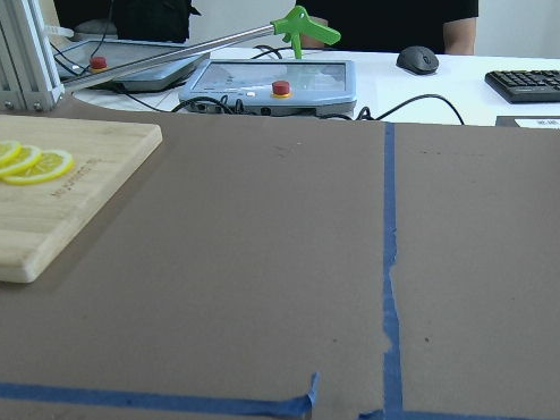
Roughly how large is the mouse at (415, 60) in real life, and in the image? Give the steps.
Real size ≈ 8.5 cm
Opposite edges: (397, 60), (438, 60)
Apparent size = 438 - 397 = 41 px
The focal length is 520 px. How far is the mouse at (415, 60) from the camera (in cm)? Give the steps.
Distance = focal length × real size / apparent size = 520 × 8.5 / 41 = 107.8 cm
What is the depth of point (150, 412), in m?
0.267
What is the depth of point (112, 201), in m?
0.438
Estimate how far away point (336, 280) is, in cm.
35.8
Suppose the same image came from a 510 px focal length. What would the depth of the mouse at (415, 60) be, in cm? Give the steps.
Distance = focal length × real size / apparent size = 510 × 8.5 / 41 = 105.7 cm
